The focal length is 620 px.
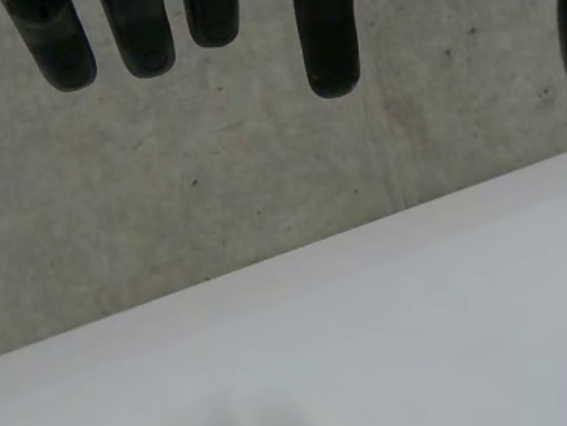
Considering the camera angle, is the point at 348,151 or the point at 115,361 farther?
the point at 348,151

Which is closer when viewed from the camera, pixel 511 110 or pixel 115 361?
pixel 115 361

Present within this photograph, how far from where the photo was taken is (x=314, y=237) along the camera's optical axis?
0.67m

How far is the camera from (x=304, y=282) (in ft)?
1.78

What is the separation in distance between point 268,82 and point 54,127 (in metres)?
0.21

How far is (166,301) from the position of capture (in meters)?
0.62

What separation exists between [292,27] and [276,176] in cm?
15.3

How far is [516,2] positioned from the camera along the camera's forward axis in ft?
2.27

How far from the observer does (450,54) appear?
680 mm

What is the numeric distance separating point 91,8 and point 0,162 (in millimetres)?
166

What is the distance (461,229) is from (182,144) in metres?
0.28

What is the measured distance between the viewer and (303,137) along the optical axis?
2.142ft

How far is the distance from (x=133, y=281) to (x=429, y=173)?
1.119ft

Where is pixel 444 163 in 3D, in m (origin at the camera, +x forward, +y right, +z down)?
(0.692, 0.183, -0.056)

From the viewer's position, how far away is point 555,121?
28.31 inches

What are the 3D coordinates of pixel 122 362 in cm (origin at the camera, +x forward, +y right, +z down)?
(48.3, -12.4, 11.7)

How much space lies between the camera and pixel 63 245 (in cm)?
61.1

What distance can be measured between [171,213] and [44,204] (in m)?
0.12

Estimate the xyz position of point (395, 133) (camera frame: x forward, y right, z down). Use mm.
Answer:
(675, 124, -87)

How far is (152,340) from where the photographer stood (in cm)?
51.2
